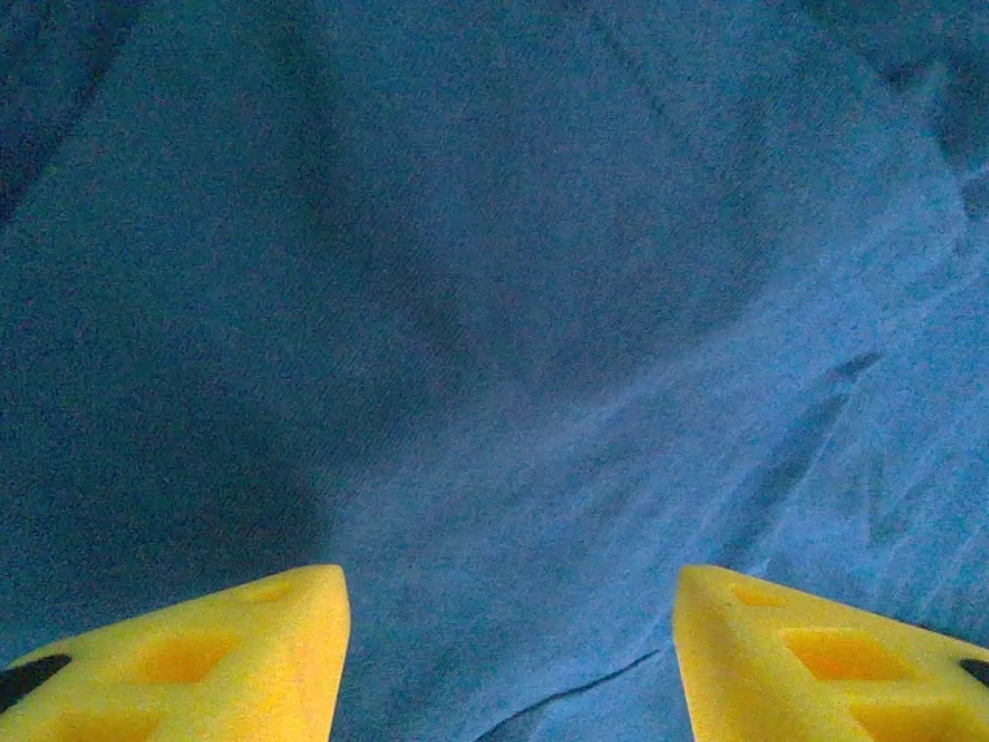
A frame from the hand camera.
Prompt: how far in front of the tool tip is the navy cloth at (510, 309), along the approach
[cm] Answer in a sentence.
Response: Measured along the approach axis, the fingertips are short of the navy cloth at (510, 309) by 4.0 centimeters.

